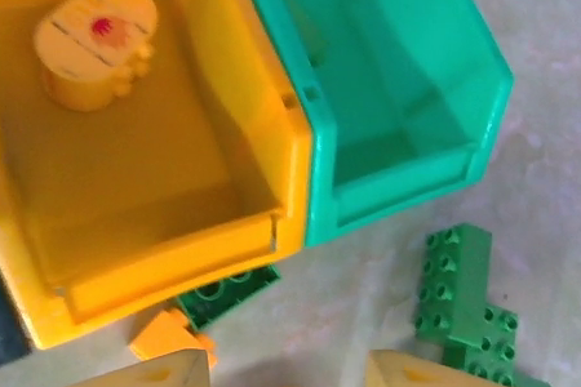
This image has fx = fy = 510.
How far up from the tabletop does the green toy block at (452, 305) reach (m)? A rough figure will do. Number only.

0.03

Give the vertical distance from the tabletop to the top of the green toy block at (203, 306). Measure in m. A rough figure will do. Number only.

0.02

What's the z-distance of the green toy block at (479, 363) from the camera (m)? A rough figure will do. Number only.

0.27

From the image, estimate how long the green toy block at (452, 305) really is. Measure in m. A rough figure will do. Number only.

0.06

